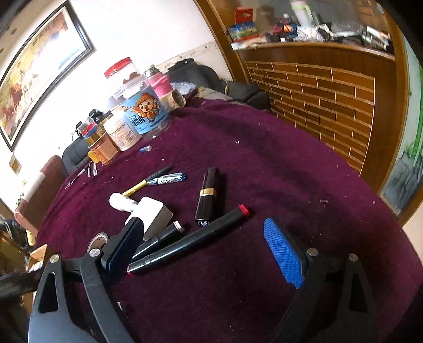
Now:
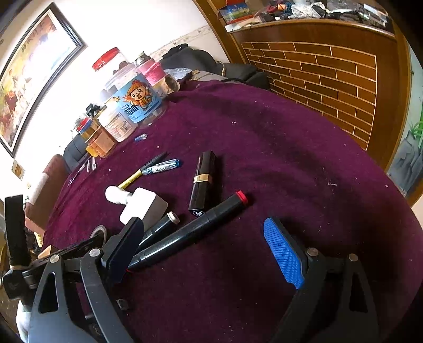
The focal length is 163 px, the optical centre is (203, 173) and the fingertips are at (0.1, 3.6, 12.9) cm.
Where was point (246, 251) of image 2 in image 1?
[246, 258]
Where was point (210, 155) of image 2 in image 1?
[215, 172]
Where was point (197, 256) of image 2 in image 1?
[200, 262]
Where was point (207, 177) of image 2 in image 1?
[212, 191]
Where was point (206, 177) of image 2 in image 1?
[211, 191]
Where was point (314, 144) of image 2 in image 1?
[310, 167]
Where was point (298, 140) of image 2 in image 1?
[296, 162]
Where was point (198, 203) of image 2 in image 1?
[203, 214]
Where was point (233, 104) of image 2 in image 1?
[237, 125]
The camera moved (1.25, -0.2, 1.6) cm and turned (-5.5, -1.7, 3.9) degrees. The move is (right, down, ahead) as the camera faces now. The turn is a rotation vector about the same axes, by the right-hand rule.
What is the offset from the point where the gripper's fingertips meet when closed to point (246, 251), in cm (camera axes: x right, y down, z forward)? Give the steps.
Match in image 1: (246, 258)
Lens distortion: too large to triangulate
Depth by eye ≈ 11.4 cm
Right of the camera ≈ 3.4 cm
Down from the camera ≈ 6.2 cm
Offset = (right, down, depth) - fingertips = (3.4, 6.2, 11.4) - (0.1, 3.6, 12.9) = (3.3, 2.6, -1.5) cm
Would closing now pinch that exact spot? no
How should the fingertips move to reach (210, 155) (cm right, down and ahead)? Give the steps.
Match in image 1: (215, 172)
Lens distortion: small
With the camera's turn undone = (215, 172) rotated by (5.5, 1.7, -3.9) degrees = (219, 155)
Parallax in x = 219 - 210 = 9 px, too small to triangulate
Depth by eye ≈ 18.4 cm
Right of the camera = (x - centre x) · depth / focal length = (210 - 203) · 18.4 / 163 = 0.8 cm
Down from the camera = (y - centre y) · depth / focal length = (155 - 173) · 18.4 / 163 = -2.0 cm
Offset = (right, down, depth) - fingertips = (0.8, -2.0, 18.4) - (0.1, 3.6, 12.9) = (0.7, -5.6, 5.5) cm
Would closing now pinch that exact spot? no
